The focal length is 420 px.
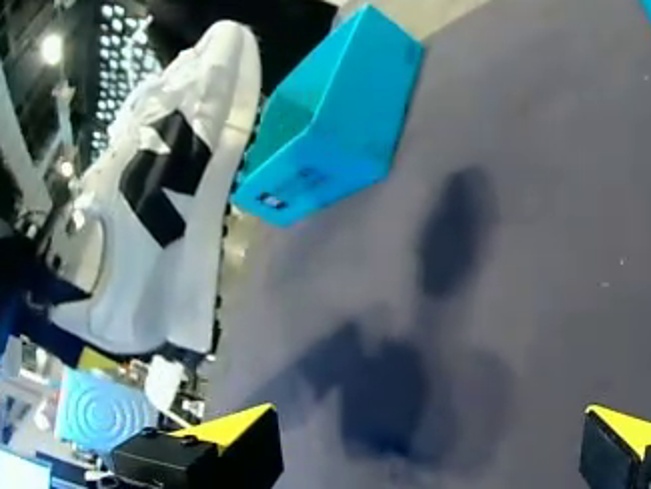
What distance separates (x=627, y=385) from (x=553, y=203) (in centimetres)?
17.9

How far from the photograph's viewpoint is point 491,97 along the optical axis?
1.561 ft

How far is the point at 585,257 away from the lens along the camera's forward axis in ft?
0.93

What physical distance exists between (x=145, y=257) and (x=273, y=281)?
56.4 centimetres

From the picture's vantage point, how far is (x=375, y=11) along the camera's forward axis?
659 mm

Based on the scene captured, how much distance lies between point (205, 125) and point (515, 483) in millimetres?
351

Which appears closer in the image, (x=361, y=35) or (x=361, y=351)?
(x=361, y=351)

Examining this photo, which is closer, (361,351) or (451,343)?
(451,343)

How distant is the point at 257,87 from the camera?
1.006 ft

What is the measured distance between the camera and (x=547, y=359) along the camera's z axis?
0.28 metres

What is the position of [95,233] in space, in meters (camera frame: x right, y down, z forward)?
(-0.164, -0.009, 0.266)

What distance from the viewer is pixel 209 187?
0.30m

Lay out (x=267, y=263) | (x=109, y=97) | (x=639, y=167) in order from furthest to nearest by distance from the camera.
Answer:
(x=109, y=97) → (x=267, y=263) → (x=639, y=167)

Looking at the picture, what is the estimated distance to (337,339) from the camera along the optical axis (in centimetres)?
54.7

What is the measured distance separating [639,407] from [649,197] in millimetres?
162

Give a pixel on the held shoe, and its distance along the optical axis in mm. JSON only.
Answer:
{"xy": [175, 197], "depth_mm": 282}

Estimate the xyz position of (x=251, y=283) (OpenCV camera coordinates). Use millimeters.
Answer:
(-170, 86, 947)

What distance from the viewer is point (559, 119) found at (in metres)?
0.36
